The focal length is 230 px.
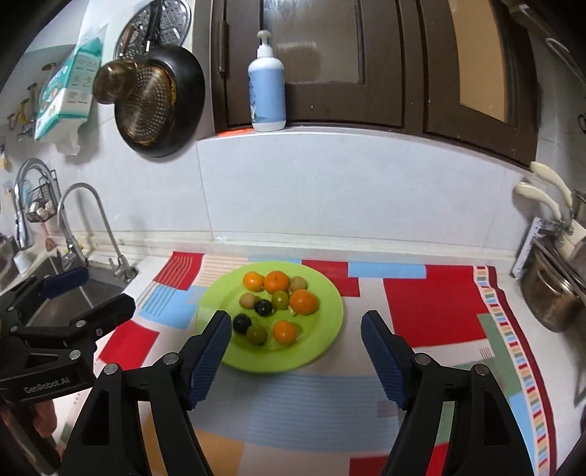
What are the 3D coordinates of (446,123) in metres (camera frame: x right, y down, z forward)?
(0.287, -0.246, 0.308)

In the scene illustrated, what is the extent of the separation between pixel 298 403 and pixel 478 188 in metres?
0.45

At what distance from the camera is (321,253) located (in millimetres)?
414

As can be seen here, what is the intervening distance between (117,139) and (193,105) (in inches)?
9.35

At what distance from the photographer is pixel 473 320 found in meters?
0.28

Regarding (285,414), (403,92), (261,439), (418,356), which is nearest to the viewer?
(418,356)

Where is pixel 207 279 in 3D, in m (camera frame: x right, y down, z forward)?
(-0.168, 0.052, 0.403)

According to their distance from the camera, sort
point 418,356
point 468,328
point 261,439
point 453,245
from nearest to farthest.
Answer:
1. point 418,356
2. point 261,439
3. point 468,328
4. point 453,245

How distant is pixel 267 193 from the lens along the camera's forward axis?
37.9 cm

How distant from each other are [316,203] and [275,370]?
0.882 ft

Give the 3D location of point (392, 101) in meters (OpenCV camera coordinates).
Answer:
(0.173, -0.270, 0.312)

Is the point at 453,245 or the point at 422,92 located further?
the point at 453,245

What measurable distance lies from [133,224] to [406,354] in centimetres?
60.4

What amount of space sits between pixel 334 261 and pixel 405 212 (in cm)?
15.9

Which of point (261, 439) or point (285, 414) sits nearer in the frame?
point (261, 439)

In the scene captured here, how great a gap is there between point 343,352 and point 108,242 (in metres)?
0.67

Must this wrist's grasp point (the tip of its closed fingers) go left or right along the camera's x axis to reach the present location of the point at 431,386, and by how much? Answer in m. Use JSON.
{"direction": "right", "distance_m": 0.046}

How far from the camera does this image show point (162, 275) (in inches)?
15.53

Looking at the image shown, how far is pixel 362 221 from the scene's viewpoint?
38.5 centimetres

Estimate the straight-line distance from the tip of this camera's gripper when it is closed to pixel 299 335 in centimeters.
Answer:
18.1

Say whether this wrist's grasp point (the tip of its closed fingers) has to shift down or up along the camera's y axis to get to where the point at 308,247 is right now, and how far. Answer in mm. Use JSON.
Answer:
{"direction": "up", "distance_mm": 45}

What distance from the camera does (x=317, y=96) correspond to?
1.092ft

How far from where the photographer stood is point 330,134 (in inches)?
12.20

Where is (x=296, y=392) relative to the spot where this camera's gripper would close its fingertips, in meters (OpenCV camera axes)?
(-0.001, 0.128, 0.099)

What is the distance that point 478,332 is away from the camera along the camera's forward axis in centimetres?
26.4

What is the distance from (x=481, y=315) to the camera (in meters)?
0.29

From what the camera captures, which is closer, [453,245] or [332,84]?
[332,84]
